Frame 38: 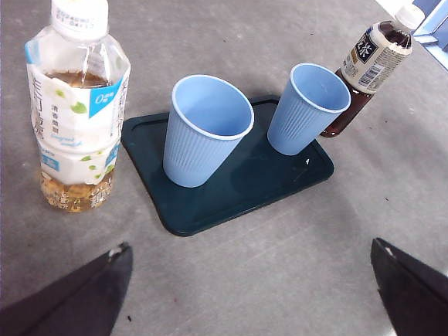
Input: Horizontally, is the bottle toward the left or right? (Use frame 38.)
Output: left
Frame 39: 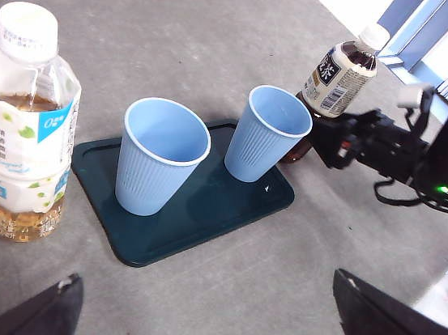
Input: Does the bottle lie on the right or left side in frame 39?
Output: left
